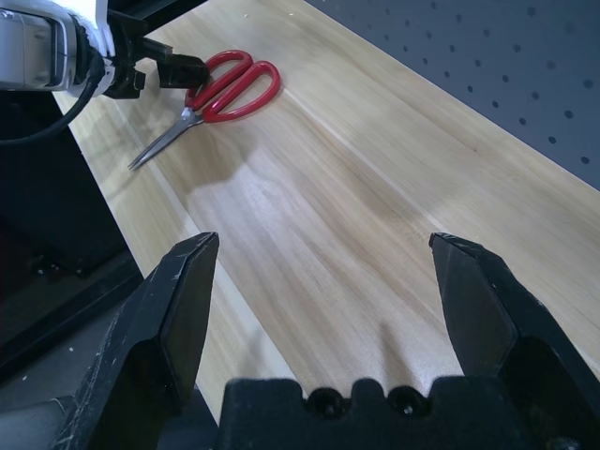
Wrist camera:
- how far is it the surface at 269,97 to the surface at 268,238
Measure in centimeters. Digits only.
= 14.7
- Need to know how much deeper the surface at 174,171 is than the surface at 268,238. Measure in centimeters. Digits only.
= 4.9
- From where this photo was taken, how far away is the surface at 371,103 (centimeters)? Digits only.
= 32.1
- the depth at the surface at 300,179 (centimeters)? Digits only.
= 29.3
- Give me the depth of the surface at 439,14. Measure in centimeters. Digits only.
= 27.1
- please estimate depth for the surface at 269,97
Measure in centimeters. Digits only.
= 34.3
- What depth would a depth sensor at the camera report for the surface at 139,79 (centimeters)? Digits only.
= 30.6
